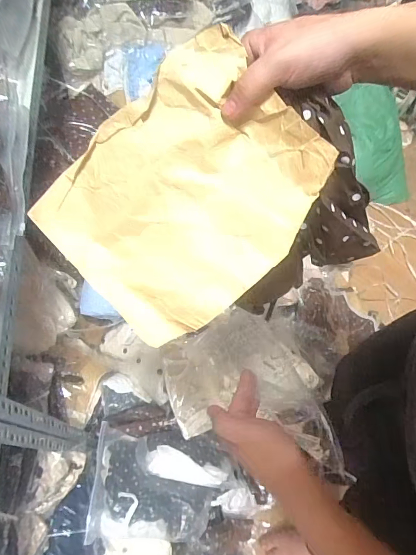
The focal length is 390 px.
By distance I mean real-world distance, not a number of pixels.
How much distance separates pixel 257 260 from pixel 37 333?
2.536 feet

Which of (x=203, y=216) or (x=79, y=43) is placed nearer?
(x=203, y=216)

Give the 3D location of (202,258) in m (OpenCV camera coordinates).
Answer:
(-0.005, -0.016, 0.337)

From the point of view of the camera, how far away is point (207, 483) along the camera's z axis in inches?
35.32

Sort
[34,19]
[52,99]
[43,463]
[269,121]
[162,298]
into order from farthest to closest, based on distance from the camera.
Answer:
[52,99] → [34,19] → [43,463] → [162,298] → [269,121]

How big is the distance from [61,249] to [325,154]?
0.781 feet

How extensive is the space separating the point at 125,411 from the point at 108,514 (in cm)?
24.1

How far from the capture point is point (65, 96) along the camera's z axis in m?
1.257

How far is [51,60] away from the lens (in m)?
1.227

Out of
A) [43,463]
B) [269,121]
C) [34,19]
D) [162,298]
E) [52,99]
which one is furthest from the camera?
[52,99]

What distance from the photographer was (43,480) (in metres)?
0.719

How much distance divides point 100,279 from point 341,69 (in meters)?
0.263

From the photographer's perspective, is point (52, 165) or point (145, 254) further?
point (52, 165)

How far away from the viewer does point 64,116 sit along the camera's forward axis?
4.117ft

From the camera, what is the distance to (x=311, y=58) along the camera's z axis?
27.8 cm

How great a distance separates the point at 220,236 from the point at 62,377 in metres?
0.778

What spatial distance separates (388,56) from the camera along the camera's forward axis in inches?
11.62

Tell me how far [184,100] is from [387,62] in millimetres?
159

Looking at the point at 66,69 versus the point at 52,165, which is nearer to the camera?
the point at 52,165

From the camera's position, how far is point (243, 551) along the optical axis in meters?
1.061

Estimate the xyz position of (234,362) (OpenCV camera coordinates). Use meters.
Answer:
(0.068, 0.217, 0.998)

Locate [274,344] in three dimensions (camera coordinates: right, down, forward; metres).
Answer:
(0.168, 0.170, 0.991)

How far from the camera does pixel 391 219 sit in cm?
153.4
